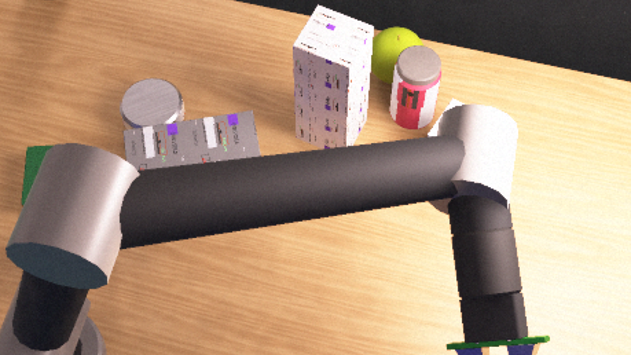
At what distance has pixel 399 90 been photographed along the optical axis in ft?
4.231

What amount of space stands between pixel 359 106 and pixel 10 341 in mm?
512

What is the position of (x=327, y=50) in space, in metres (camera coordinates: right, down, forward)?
(0.015, -0.151, 1.163)

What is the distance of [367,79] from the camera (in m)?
1.269

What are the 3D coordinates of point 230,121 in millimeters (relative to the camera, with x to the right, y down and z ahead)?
(-111, -73, 1295)

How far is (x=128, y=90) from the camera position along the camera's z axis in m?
1.352

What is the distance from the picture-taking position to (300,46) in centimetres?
116.6

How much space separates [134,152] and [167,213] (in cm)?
47.0

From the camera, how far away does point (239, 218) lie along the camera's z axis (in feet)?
2.813

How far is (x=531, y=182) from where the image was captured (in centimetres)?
132.1

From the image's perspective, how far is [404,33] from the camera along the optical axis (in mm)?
1351

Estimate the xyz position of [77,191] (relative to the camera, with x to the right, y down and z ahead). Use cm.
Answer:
(-18.6, 1.1, 78.2)

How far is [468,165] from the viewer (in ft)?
3.146

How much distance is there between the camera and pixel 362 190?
0.910 metres
